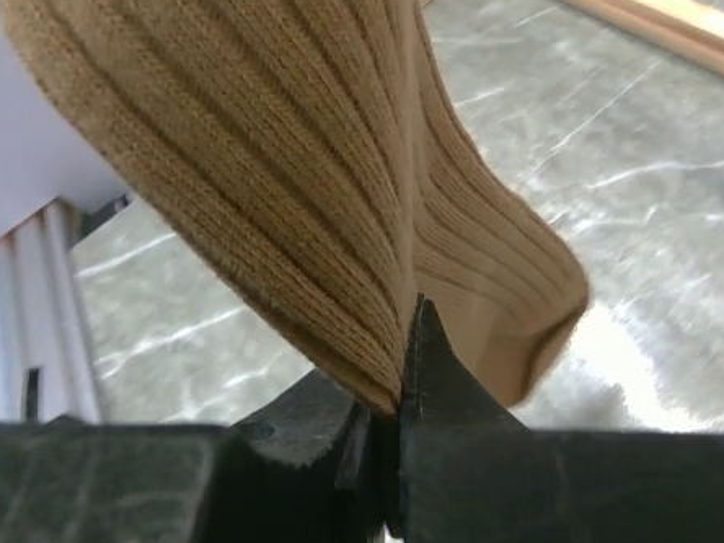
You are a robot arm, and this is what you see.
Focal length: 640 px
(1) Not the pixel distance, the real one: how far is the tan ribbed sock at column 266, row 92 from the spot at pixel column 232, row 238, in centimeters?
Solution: The distance separating the tan ribbed sock at column 266, row 92 and the spot at pixel column 232, row 238 is roughly 1.6 cm.
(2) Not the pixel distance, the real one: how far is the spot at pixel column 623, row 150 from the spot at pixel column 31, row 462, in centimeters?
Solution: The distance separating the spot at pixel column 623, row 150 and the spot at pixel column 31, row 462 is roughly 34.2 cm.
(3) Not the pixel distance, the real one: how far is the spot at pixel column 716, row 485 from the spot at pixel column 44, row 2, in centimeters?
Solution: The distance separating the spot at pixel column 716, row 485 and the spot at pixel column 44, row 2 is roughly 6.4 cm.
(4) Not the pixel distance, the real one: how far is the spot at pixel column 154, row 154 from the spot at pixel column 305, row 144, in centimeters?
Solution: The distance separating the spot at pixel column 154, row 154 and the spot at pixel column 305, row 144 is roughly 1.6 cm.
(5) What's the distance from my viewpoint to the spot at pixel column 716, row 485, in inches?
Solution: The range from the camera to the spot at pixel column 716, row 485 is 1.2 in.
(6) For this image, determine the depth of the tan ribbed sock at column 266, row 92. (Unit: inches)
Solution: From the viewpoint of this photo, the tan ribbed sock at column 266, row 92 is 2.6 in away.
